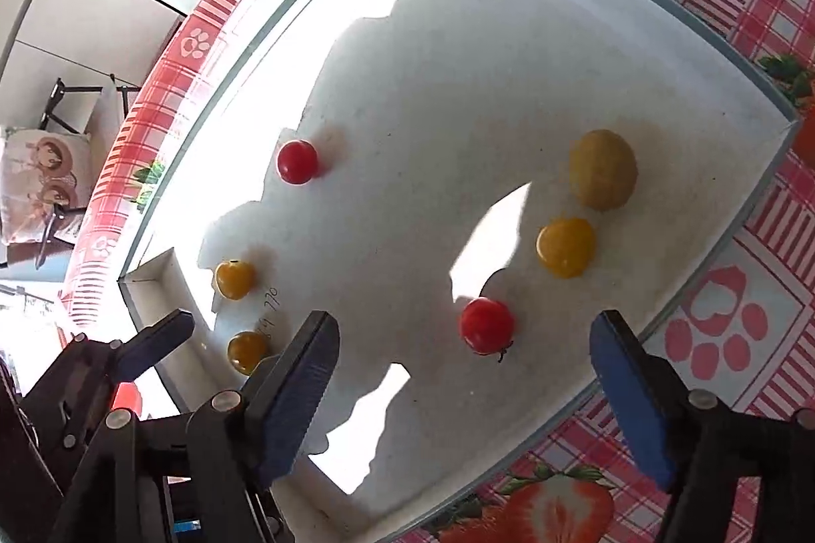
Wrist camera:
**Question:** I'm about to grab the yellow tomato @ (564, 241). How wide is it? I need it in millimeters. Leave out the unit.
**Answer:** 21

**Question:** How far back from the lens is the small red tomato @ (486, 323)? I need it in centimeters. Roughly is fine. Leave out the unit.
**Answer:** 15

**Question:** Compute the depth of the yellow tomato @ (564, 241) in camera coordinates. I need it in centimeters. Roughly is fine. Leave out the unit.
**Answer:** 14

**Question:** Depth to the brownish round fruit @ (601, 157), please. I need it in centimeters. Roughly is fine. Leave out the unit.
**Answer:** 13

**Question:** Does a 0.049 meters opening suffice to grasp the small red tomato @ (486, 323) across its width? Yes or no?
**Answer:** yes

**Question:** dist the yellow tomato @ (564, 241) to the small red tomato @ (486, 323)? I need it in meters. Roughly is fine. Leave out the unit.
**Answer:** 0.04

